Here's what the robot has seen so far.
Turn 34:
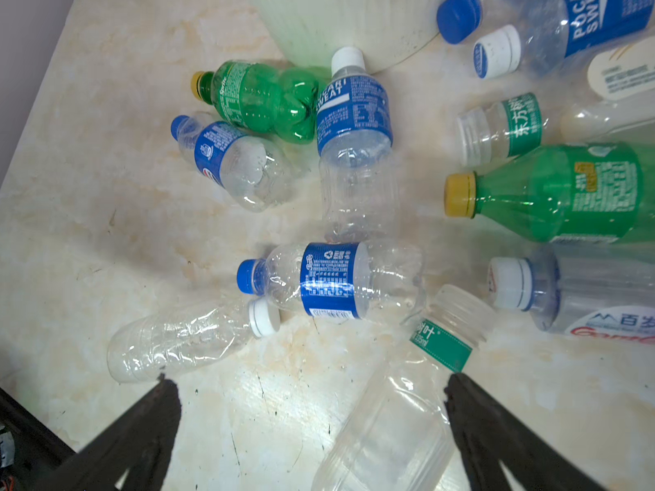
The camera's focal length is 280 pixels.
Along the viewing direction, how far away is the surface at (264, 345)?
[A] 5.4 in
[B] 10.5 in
[B] 10.5 in
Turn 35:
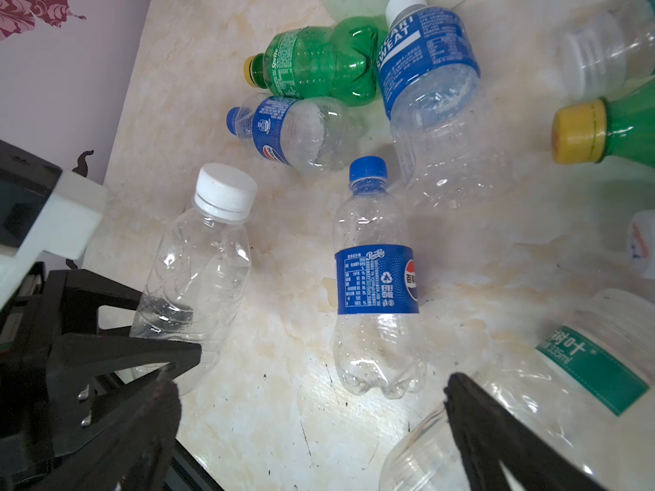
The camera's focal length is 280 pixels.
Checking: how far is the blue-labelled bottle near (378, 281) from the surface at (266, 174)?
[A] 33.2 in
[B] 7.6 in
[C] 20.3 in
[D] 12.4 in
[B] 7.6 in
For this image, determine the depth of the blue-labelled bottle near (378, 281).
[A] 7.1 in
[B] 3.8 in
[A] 7.1 in
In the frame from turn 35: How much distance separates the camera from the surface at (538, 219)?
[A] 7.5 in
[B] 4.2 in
[A] 7.5 in
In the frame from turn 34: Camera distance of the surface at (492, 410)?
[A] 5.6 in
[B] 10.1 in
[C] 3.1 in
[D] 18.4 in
[C] 3.1 in
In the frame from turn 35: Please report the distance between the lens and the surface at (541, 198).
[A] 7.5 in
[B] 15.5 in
[A] 7.5 in
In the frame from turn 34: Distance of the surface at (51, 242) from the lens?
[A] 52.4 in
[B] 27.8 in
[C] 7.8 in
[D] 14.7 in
[D] 14.7 in
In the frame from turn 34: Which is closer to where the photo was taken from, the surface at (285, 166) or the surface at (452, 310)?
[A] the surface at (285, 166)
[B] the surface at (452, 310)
[B] the surface at (452, 310)
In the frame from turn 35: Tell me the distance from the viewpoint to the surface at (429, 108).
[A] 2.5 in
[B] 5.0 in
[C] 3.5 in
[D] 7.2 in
[D] 7.2 in
